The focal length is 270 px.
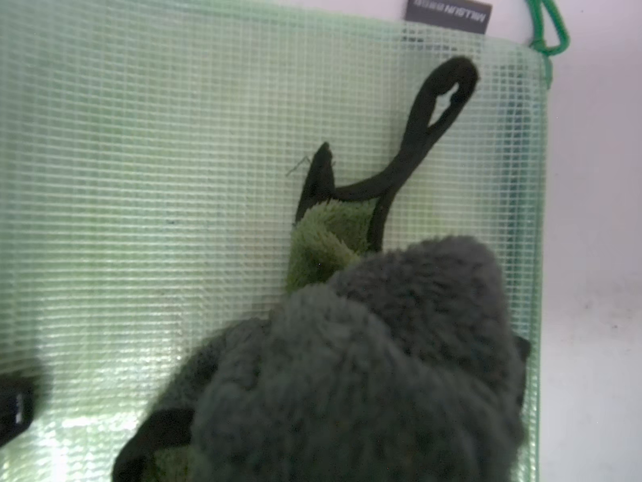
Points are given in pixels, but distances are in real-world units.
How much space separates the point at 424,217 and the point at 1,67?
171 mm

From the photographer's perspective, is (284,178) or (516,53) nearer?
(284,178)

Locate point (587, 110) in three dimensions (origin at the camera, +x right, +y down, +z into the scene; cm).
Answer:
(12.9, -5.9, 14.1)

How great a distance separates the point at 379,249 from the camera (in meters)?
0.115

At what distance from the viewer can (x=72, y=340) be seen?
93mm

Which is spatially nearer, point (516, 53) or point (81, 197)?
point (81, 197)

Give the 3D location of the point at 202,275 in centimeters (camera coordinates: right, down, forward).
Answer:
(-4.8, 1.3, 10.5)

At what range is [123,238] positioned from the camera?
0.098m

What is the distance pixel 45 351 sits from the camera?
9.1 centimetres

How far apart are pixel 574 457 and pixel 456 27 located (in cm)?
20.6

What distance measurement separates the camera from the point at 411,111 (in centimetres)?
11.9

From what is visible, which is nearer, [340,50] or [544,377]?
[340,50]

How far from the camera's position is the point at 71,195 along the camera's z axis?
0.093 m

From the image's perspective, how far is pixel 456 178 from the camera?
0.129 metres

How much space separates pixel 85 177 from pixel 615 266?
0.245 m

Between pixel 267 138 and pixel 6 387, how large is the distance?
0.122 metres

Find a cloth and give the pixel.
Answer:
(377,354)

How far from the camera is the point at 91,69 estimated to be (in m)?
0.095
